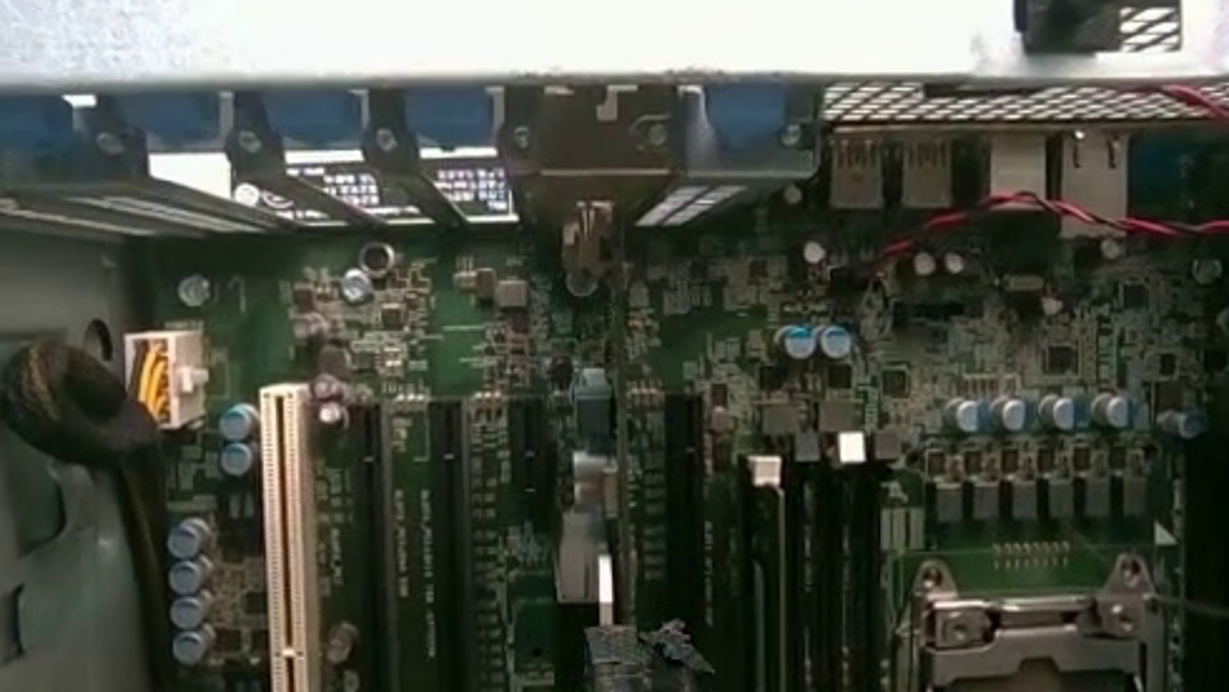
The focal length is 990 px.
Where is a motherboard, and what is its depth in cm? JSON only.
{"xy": [849, 442], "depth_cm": 24.6}
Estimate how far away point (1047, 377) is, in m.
0.267
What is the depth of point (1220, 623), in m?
0.271
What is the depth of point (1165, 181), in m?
0.261
